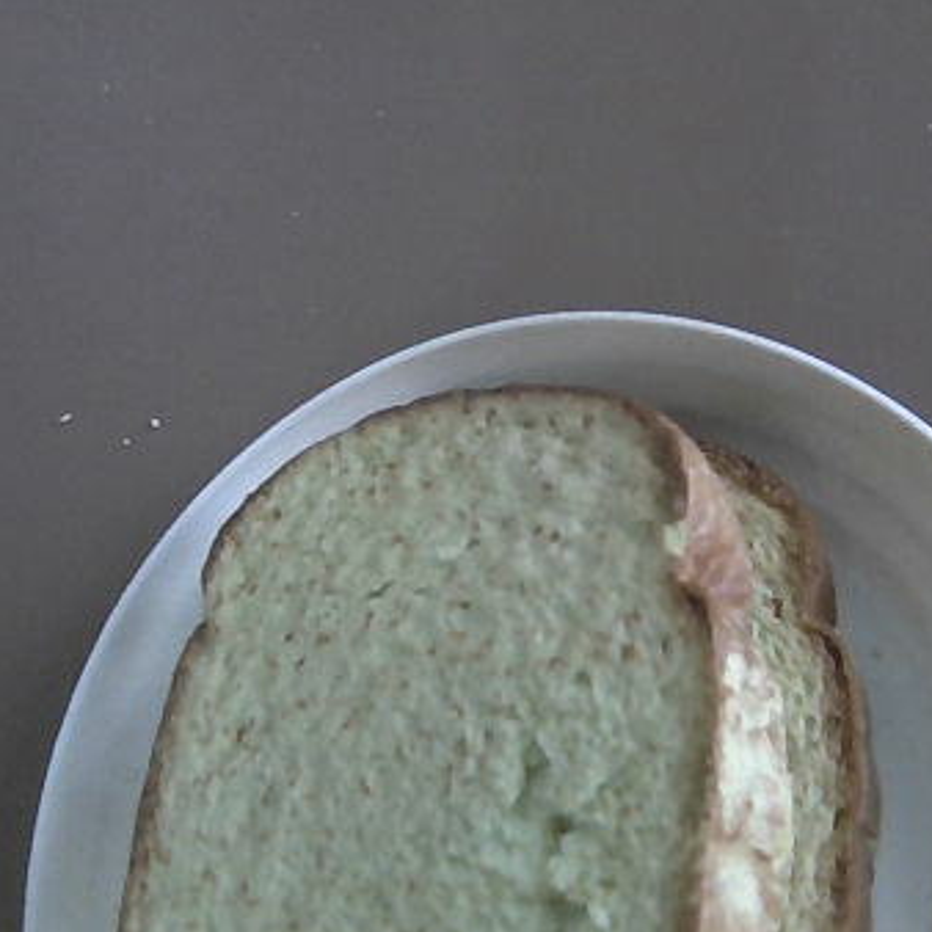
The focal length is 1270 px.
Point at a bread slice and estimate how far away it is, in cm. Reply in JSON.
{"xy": [472, 842], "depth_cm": 16.6}
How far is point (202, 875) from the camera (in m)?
0.18
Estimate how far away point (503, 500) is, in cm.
19.2
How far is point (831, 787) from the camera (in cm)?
20.4
